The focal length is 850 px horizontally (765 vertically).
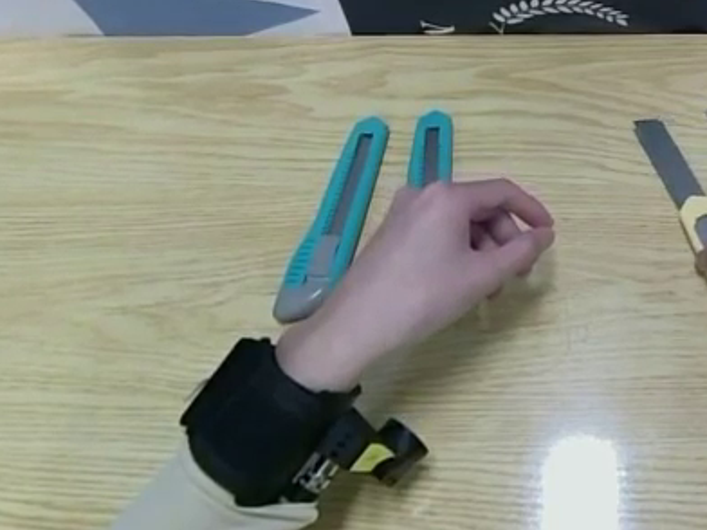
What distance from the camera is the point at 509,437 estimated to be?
48.4cm

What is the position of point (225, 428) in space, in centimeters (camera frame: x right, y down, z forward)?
(-4.9, 7.2, 40.4)

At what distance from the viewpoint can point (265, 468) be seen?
40.6 centimetres

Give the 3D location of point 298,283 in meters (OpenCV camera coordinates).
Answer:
(-0.030, 0.010, 0.543)

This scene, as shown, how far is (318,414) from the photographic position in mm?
408

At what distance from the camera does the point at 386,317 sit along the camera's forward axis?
1.318 ft

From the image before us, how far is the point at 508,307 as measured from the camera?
1.699ft

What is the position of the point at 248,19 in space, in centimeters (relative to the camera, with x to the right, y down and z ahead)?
(-7.8, -20.1, 64.9)

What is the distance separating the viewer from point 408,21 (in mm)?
624

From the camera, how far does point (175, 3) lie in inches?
25.56

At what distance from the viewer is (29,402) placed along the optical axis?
55.9 cm

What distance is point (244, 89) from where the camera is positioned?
2.111 feet
